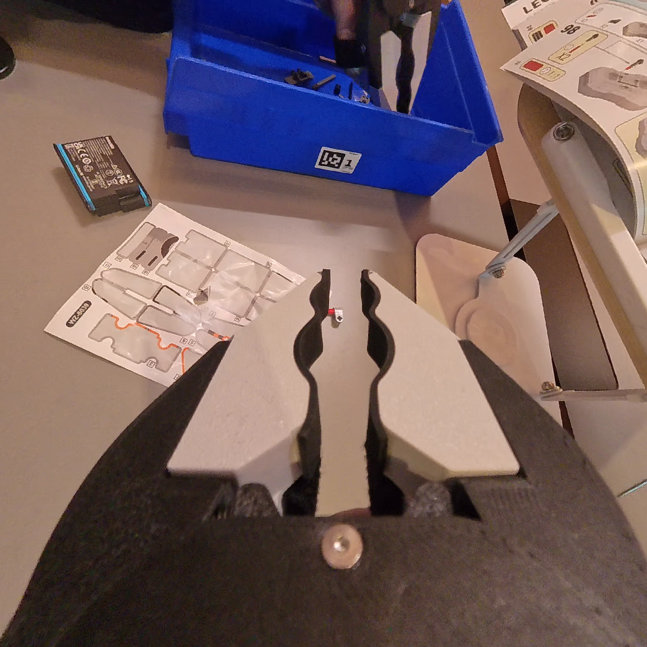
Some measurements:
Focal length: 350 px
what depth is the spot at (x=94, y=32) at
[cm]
34
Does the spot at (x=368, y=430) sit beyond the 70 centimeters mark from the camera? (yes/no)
No.
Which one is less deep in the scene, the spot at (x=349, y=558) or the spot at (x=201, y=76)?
spot at (x=349, y=558)
